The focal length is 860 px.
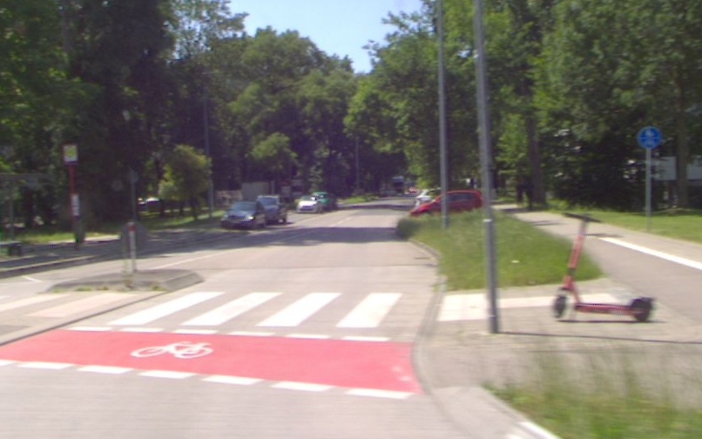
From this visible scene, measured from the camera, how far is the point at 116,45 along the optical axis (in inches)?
1527

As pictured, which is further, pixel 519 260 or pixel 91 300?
pixel 519 260

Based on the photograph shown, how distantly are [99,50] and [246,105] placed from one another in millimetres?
39936

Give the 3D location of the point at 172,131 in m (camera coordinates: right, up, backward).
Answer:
(-15.43, 7.24, -73.34)

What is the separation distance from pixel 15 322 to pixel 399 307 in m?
5.28

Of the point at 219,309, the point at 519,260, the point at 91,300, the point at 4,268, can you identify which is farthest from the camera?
the point at 4,268

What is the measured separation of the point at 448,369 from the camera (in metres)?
7.68

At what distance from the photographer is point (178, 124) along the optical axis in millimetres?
73975

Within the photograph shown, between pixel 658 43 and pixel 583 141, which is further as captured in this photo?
pixel 583 141

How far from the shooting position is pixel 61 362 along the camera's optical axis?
327 inches

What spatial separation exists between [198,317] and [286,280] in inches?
206

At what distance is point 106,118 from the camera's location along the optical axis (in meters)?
46.4

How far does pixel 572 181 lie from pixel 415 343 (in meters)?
40.7

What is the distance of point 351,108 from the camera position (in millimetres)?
71191

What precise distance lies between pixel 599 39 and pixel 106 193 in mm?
27450

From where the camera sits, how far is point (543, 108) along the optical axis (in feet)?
150

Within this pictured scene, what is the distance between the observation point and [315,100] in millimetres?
76862

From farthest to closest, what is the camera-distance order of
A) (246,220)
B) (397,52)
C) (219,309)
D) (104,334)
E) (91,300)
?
(397,52)
(246,220)
(91,300)
(219,309)
(104,334)

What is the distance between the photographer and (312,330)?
1029 cm

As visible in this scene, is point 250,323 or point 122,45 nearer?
point 250,323

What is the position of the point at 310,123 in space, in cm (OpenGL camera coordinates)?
(-384, 859, -7903)

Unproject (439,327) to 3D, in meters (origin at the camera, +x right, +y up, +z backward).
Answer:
(1.05, -1.24, -10.35)

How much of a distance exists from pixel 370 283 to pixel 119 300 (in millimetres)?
4818
